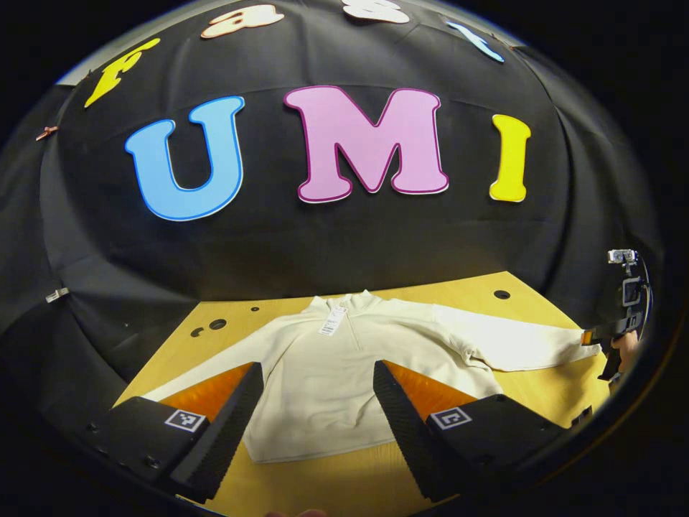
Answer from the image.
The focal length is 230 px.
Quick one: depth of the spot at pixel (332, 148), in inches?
16.8 inches

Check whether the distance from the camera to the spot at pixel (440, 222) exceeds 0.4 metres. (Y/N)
Y

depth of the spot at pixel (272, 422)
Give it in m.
0.266 metres

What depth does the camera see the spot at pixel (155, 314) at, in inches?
22.7 inches

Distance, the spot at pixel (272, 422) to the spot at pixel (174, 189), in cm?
59.2 centimetres

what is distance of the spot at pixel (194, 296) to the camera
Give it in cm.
63.1 centimetres

